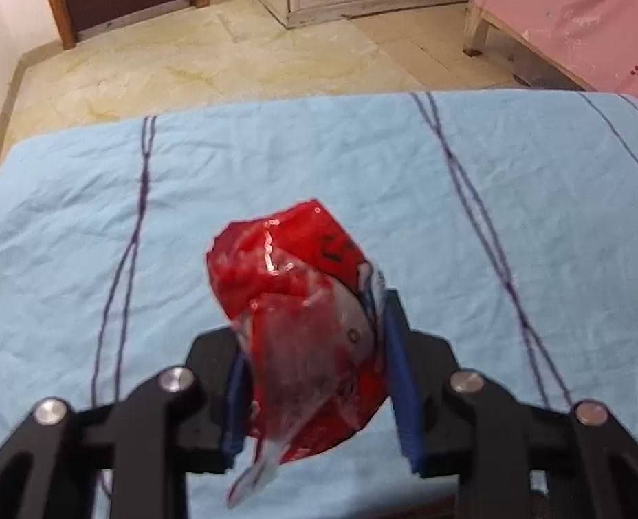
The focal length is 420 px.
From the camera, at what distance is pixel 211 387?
0.080 m

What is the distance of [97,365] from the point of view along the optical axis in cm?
18.5

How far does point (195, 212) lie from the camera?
24.0 centimetres

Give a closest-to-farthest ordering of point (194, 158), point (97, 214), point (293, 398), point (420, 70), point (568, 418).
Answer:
1. point (568, 418)
2. point (293, 398)
3. point (97, 214)
4. point (194, 158)
5. point (420, 70)

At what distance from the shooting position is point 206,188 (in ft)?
0.819

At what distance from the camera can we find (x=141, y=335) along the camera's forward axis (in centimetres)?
19.6

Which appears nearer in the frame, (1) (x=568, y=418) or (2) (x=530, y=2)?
(1) (x=568, y=418)

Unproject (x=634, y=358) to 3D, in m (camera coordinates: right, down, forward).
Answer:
(0.168, 0.060, 0.178)

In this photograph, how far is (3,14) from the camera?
1536mm

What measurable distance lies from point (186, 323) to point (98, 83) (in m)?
1.928

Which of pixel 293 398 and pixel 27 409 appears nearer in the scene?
pixel 293 398

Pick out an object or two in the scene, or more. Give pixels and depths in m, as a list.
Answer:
- blue-clothed table (588,249): 0.221 m
- crumpled red snack wrapper (293,290): 0.093 m

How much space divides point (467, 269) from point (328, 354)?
0.145 meters

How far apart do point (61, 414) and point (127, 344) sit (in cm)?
13.6

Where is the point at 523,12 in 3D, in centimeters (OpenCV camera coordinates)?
(80.4, -93.1, 129.9)

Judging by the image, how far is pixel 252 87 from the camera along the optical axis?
1574 mm

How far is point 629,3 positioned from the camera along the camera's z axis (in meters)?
0.903

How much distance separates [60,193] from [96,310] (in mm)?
100
